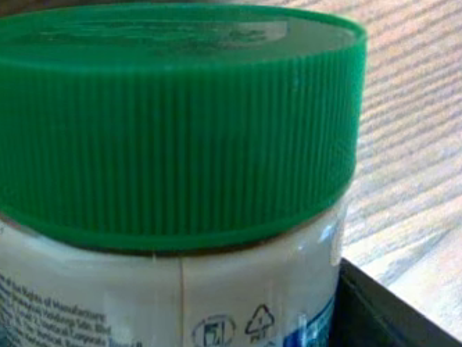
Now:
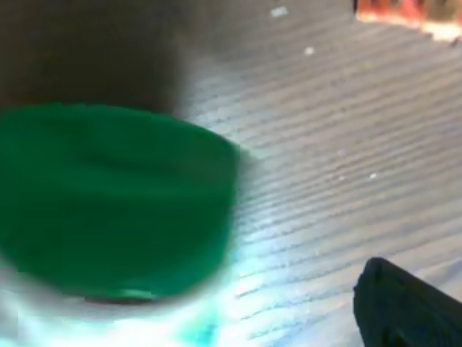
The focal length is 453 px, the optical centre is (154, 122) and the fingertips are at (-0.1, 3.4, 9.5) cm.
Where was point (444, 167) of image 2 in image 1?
[404, 136]
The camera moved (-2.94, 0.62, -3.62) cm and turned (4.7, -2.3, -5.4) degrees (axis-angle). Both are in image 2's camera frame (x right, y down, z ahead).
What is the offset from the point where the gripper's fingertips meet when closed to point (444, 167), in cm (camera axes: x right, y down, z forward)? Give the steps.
Match in image 1: (404, 136)
Lens distortion: small
With the camera's turn undone = (404, 136) rotated by (-4.7, 2.3, 5.4) degrees = (426, 199)
Shift in y = 199 - 167 = 32 px
Pixels from centre = 199 - 122 = 77 px
Depth = (focal length * move down - pixels from centre * move ahead) / shift = (453 * 0.62 - 77 * (-3.62)) / 32 = (280.86 - (-278.74)) / 32 = 559.6 / 32 = 17.5 cm
Right of the camera: about 11.4 cm
Down from the camera: about 1.7 cm
Offset = (right, down, depth) - fingertips = (11.4, 1.7, 17.5) - (-0.1, 3.4, 9.5) = (11.5, -1.7, 8.0) cm
Would the fingertips close on that exact spot? no
